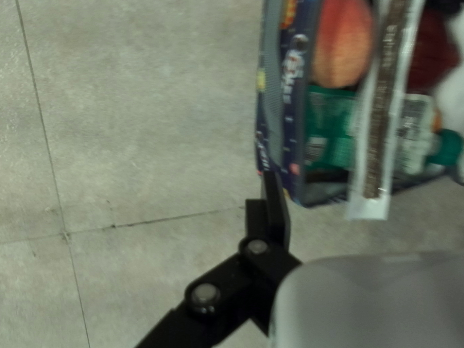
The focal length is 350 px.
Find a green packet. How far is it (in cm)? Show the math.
Position in the image: (329, 147)
Edges: (328, 169), (330, 89)
Size in the image = √((330 − 328)² + (169 − 89)²) = 80 px
Actual size ≈ 6.7 cm
Distance = focal length × actual size ÷ size in the image = 350 × 6.7 ÷ 80 = 29.3 cm
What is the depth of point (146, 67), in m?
0.280
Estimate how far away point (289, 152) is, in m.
0.266
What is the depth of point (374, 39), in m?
0.252
